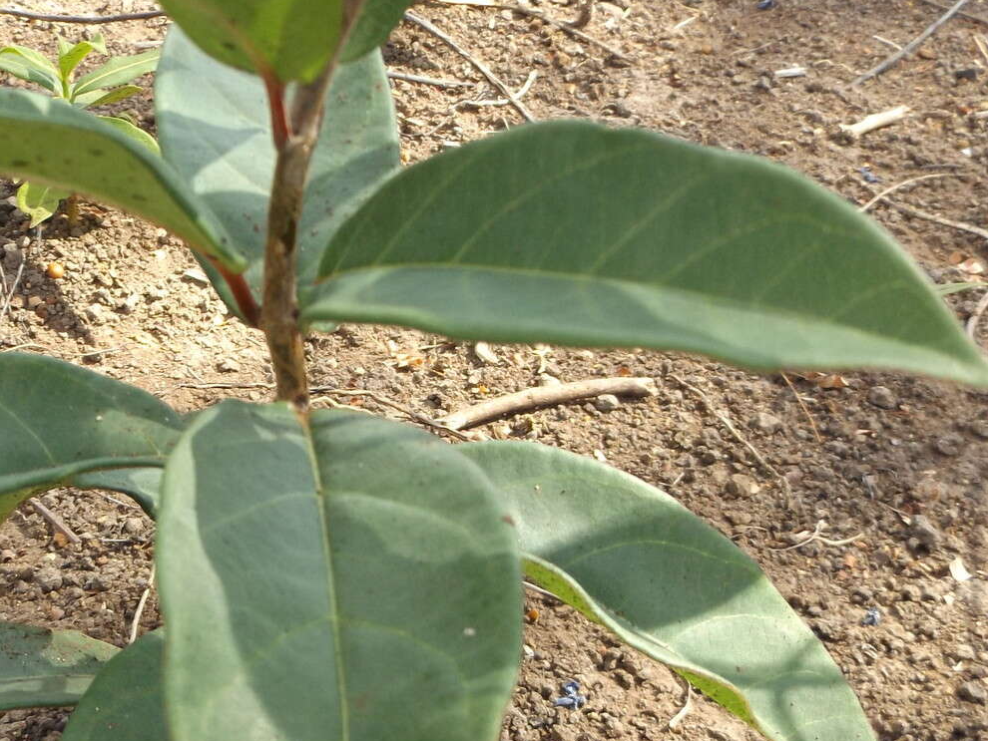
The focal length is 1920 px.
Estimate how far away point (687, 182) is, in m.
0.291
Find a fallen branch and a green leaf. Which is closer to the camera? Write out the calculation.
Fallen branch: pixel (547, 400), depth ≈ 56.9 cm
Green leaf: pixel (340, 729), depth ≈ 28.9 cm
Comparison: 28.9 < 56.9
Answer: green leaf
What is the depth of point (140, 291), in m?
0.594
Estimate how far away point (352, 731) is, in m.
0.289
